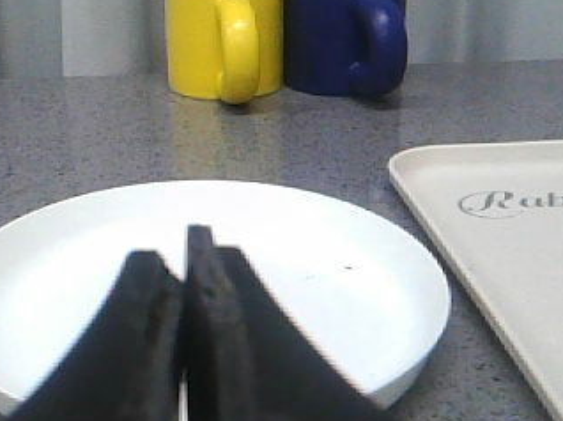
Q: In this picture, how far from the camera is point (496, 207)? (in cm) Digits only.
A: 43.8
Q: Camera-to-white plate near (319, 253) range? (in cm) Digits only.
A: 38.5
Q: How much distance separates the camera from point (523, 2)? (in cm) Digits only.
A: 71.4
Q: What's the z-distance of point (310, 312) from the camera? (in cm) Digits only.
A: 34.3
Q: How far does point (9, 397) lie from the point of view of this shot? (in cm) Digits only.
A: 26.0
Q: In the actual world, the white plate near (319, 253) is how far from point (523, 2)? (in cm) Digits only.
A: 41.8
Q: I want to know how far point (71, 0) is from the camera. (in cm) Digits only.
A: 66.3
